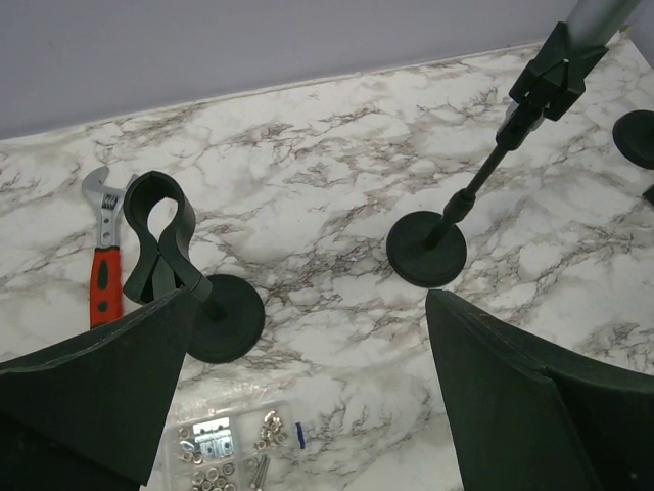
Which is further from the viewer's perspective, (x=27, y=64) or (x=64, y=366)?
(x=27, y=64)

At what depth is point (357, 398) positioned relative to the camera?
47.6 cm

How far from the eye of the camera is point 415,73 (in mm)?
673

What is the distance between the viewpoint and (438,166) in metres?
0.606

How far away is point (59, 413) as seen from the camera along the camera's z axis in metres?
0.074

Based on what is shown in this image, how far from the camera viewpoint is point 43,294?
49.2 centimetres

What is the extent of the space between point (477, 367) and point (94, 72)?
2.019 ft

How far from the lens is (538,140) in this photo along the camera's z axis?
0.638 m

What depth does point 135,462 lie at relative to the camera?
10.3 centimetres

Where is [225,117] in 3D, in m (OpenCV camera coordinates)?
(-0.160, -0.204, 0.611)

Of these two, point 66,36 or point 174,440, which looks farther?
point 66,36

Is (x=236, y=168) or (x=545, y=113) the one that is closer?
(x=545, y=113)

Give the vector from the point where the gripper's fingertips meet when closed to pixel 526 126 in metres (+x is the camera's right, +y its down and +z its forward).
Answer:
(0.157, -0.114, 0.155)

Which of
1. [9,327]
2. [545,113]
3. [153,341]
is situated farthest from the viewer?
[9,327]

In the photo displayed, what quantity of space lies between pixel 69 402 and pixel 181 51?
0.572 m

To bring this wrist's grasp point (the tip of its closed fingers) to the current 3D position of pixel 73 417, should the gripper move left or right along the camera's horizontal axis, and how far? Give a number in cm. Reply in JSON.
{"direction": "left", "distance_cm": 4.4}

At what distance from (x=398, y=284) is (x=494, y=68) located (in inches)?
17.41

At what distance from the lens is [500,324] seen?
10.6cm

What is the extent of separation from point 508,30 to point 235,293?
0.636 m

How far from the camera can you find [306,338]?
1.631ft

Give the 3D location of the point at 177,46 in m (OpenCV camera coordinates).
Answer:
(-0.205, -0.273, 0.532)

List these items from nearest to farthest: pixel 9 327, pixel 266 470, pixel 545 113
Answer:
pixel 545 113
pixel 266 470
pixel 9 327

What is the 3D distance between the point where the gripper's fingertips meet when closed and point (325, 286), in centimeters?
37.5

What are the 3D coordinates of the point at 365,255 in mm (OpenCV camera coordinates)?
(48, 7, 543)

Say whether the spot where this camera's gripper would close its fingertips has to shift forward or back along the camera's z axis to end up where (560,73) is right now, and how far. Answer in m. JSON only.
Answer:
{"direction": "forward", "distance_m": 0.112}

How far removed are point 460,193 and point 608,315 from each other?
1.011 ft

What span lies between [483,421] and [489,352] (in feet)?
0.062
